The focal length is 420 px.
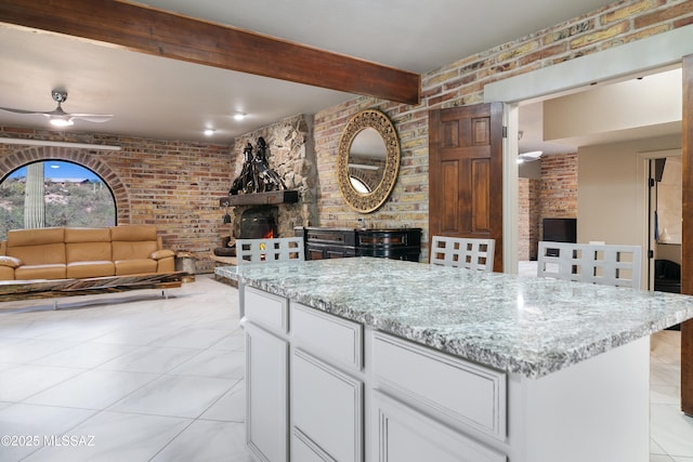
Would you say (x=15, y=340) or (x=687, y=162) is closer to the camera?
(x=687, y=162)

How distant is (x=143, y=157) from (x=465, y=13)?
6.32m

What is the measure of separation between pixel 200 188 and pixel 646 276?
7.14 m

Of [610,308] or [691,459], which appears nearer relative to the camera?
[610,308]

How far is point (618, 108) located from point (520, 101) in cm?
186

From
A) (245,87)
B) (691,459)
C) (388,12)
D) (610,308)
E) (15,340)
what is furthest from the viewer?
(245,87)

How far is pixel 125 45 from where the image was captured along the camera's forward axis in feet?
8.73

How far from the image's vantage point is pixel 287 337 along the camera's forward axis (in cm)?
154

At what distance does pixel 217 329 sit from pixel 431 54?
3187mm

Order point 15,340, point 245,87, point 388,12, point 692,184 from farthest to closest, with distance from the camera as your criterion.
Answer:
point 245,87 → point 15,340 → point 388,12 → point 692,184

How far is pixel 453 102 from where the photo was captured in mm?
3834

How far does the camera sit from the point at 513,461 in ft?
2.56

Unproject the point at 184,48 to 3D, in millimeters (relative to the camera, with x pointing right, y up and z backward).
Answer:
(-1102, 1245, -2850)

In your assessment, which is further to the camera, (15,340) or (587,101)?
(587,101)

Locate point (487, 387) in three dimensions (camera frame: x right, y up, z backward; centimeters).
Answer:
(27, -30, -81)

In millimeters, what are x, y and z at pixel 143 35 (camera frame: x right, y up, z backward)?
(-1310, 1264, -2701)

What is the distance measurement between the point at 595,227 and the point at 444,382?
560cm

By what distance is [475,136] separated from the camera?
11.6 feet

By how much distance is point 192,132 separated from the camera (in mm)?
6977

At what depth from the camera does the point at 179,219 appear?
7.74 m

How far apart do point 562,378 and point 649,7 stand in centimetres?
281

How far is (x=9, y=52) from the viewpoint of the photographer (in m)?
3.59

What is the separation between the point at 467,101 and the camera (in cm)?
372
